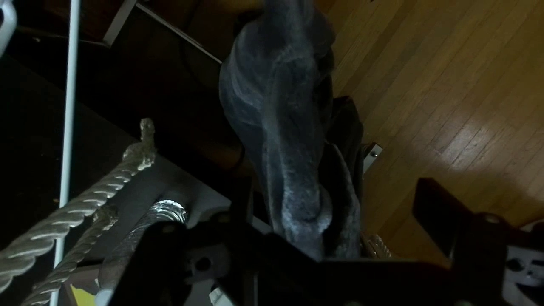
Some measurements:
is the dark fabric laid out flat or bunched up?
it's bunched up, with folds running along it.
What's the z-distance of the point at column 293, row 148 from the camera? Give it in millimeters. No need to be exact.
Roughly 153 millimetres from the viewpoint.
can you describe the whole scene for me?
a bunched-up dark gray cloth sits in the middle of the view, with a shiny wooden floor to the right. on the left there's a dark surface with a pale twisted rope-like piece, a thin white rod or cord and something clear. black gripper parts show along the bottom, and the lighting is pretty dim.
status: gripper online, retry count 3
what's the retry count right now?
the retry count is 3.
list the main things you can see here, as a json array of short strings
["dark gray cloth", "wooden floor", "twisted rope-like piece", "thin white rod or cord", "clear glass or plastic object", "black gripper parts"]
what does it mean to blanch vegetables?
boil them briefly, then cool in ice water
